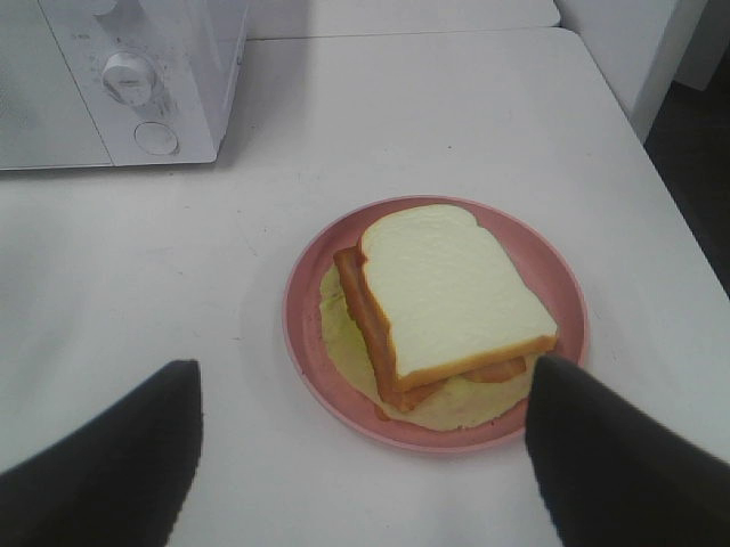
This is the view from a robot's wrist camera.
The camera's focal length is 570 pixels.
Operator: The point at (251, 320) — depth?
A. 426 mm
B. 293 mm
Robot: A
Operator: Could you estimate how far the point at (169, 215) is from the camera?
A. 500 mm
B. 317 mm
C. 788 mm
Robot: A
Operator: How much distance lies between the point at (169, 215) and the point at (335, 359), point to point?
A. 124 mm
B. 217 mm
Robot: B
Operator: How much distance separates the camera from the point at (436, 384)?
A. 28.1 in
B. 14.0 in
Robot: B
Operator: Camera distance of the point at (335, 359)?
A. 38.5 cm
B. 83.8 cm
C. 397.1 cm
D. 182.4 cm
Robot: A
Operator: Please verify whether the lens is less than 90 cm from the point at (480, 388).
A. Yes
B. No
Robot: A
